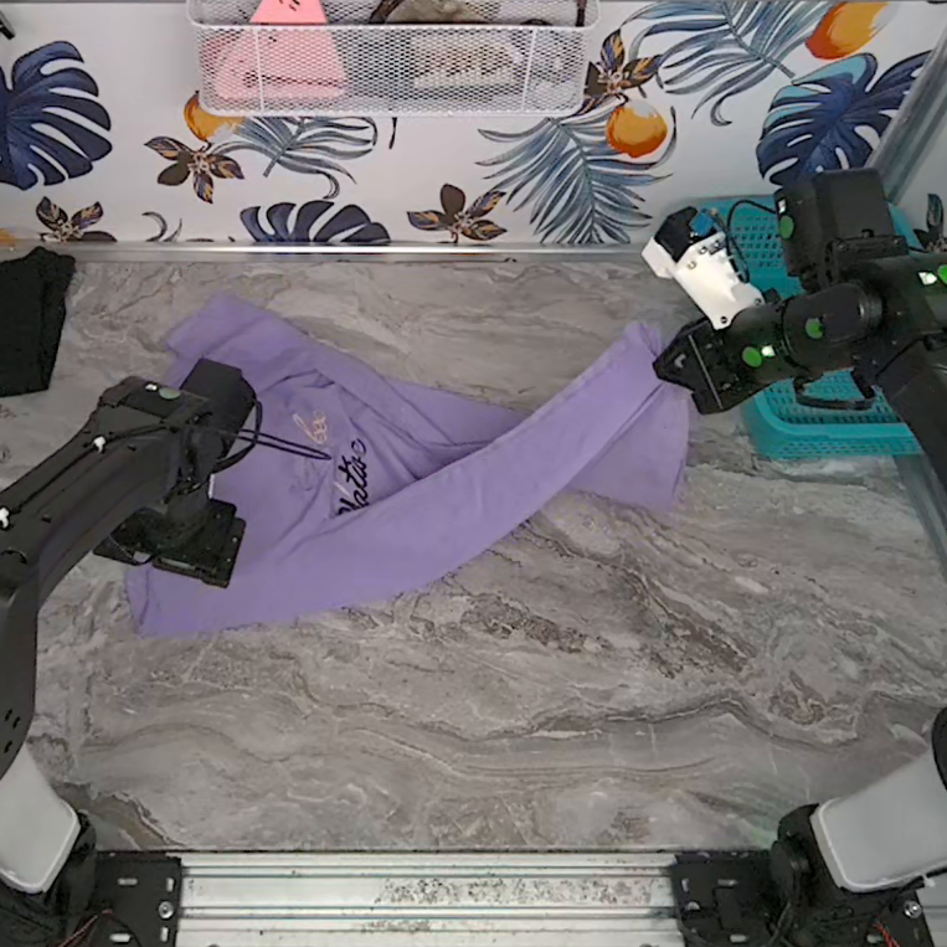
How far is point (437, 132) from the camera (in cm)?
113.9
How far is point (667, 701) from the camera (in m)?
0.873
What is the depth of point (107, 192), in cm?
121.3
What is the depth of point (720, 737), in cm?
85.3
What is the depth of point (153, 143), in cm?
115.1
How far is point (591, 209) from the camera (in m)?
1.236
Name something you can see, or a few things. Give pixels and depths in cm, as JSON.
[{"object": "pink triangular item", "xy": [288, 53], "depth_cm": 88.3}]
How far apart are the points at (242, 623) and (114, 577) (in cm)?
14.4
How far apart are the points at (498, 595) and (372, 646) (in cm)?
13.9
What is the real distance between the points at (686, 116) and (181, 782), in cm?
91.5
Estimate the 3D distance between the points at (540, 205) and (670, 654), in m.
0.592
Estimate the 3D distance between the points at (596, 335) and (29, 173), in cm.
74.9
